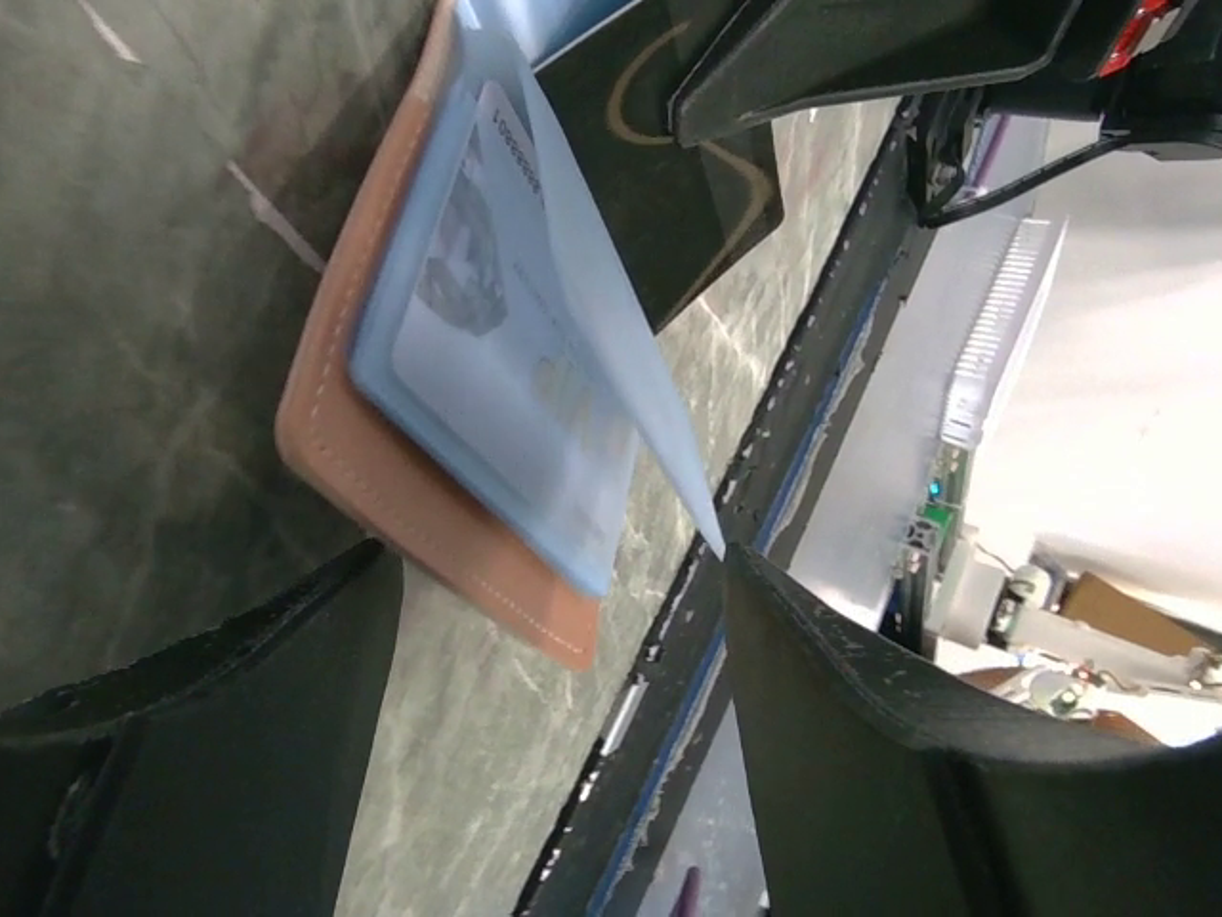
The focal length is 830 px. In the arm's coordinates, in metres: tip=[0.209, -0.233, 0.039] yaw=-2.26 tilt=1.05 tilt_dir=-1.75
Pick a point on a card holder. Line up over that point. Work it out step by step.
Card holder: pixel (359, 478)
Where the gripper would land: (529, 548)
Offset right in the picture ≈ -0.036 m
Offset up in the picture ≈ 0.029 m
Picture right, in the arm's axes = (cos(yaw), sin(yaw)) = (cos(-2.26), sin(-2.26)) = (-0.636, -0.772)
Picture up, in the arm's axes = (-sin(yaw), cos(yaw)) = (0.772, -0.636)
Move = offset right × picture right + offset up × picture up = -0.036 × (-0.636, -0.772) + 0.029 × (0.772, -0.636) = (0.045, 0.009) m
Goal = tip + move = (0.209, -0.233) + (0.045, 0.009) = (0.254, -0.224) m
Length of the move = √(0.045² + 0.009²) = 0.046 m
Lined up before the move (within 0.02 m)? 0.046 ≥ 0.02, so no
